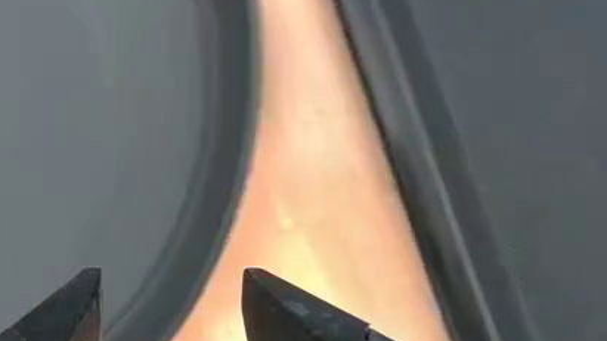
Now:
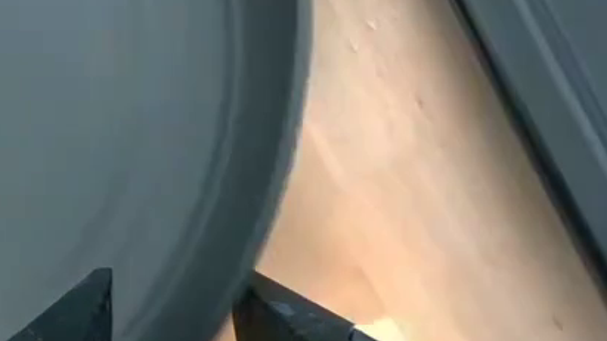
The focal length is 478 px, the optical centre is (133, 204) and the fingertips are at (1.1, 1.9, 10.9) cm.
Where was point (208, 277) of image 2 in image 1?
[178, 284]
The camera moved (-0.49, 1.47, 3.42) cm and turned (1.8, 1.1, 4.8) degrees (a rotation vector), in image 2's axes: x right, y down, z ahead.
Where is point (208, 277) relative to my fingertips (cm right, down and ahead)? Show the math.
Match in image 1: (178, 284)
Lens distortion: small
Corrected for the turn = (178, 284) rotated by (-1.8, -1.1, -4.8) degrees = (176, 296)
Disparity in x = 176 - 208 = -32 px
Pixels from centre = 176 - 133 = 43 px
Depth = (focal length * move right - pixels from centre * move ahead) / disparity = (478 * (-0.49) - 43 * 3.42) / (-32) = (-234.22 - 147.06) / (-32) = -381.28 / (-32) = 11.9 cm
Right of the camera = (x - centre x) * depth / focal length = (208 - 133) * 11.9 / 478 = 1.9 cm
Down from the camera = (y - centre y) * depth / focal length = (277 - 204) * 11.9 / 478 = 1.8 cm
From the fingertips = (right, down, depth) - fingertips = (1.9, 1.8, 11.9) - (1.1, 1.9, 10.9) = (0.8, -0.1, 1.0) cm
Would the fingertips close on that exact spot? maybe
